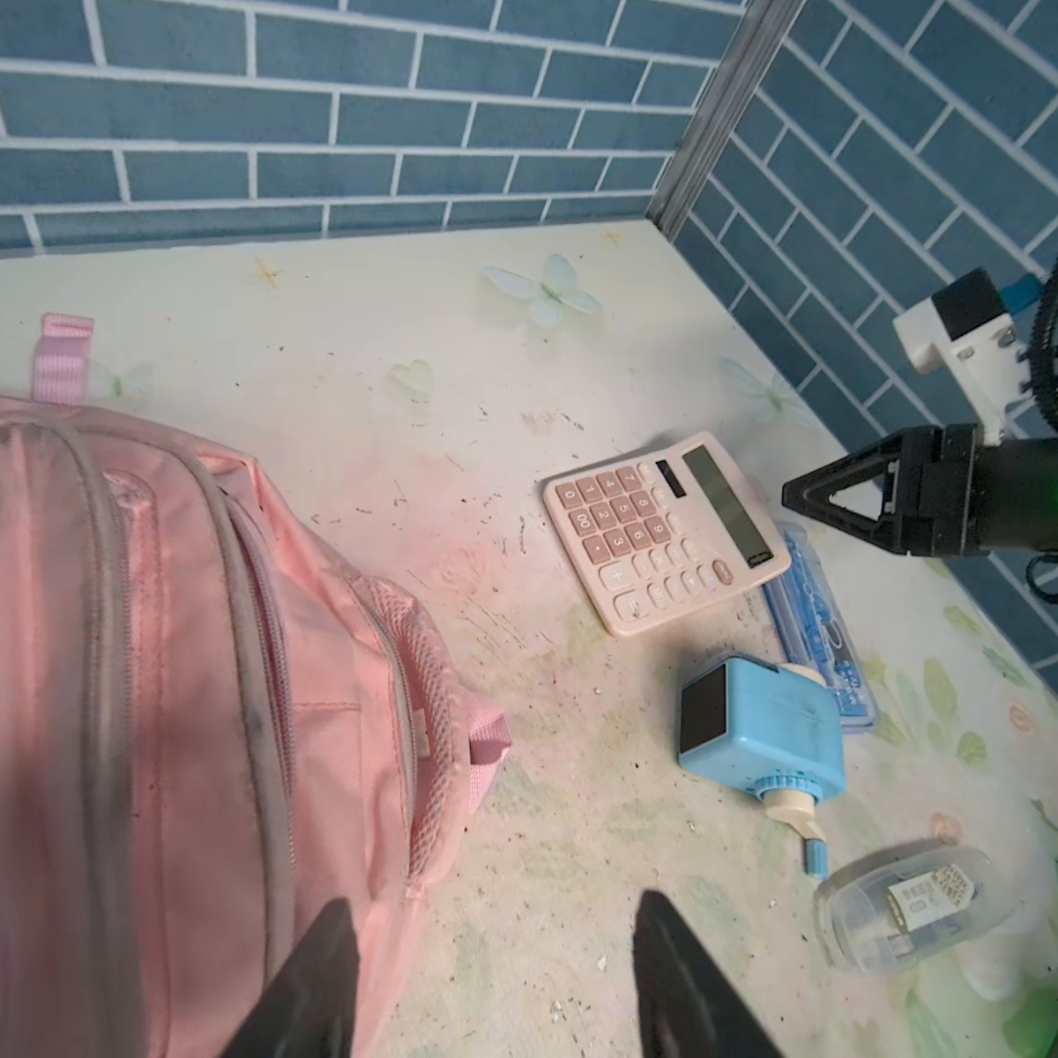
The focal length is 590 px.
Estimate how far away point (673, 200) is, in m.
0.690
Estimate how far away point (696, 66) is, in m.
0.589
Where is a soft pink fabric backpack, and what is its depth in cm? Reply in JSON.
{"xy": [57, 721], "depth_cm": 20.2}
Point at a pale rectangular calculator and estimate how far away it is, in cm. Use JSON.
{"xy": [668, 534], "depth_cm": 42.0}
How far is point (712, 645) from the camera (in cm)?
41.8
